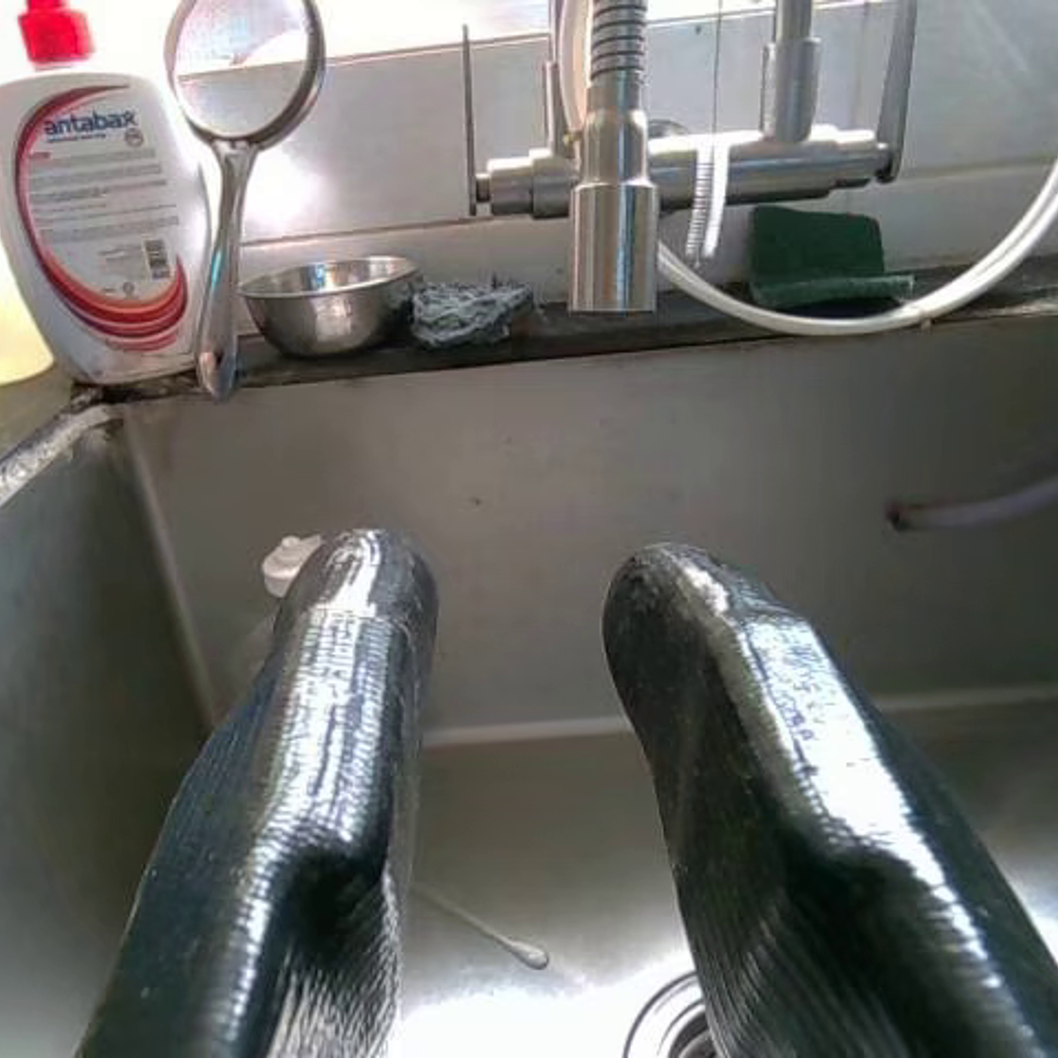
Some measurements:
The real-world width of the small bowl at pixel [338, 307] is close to 2.9 inches.
